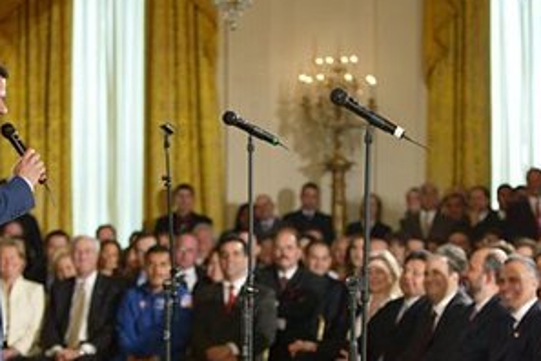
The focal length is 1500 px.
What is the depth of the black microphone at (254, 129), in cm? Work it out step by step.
Opposite edges: (221, 115), (286, 148)
Real size across the line of sight ≈ 24.1 cm
Size in pixels = √((286 − 221)² + (148 − 115)²) = 73 px
Depth = focal length × real size / size in pixels = 1500 × 24.1 / 73 = 495.2 cm
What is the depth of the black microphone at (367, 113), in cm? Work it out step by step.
Opposite edges: (331, 91), (403, 138)
Real size across the line of sight ≈ 24.4 cm
Size in pixels = √((403 − 331)² + (138 − 91)²) = 86 px
Depth = focal length × real size / size in pixels = 1500 × 24.4 / 86 = 425.6 cm
